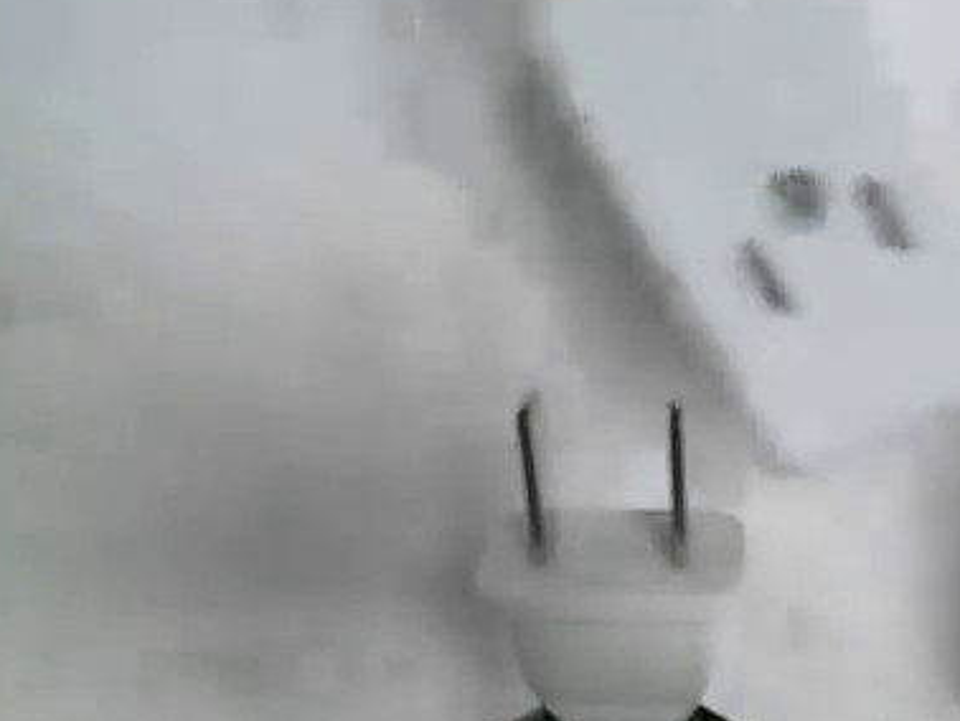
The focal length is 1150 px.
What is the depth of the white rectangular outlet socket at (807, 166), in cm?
10.2
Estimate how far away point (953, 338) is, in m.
0.114
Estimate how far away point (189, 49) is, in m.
0.113
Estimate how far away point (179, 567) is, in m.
0.144
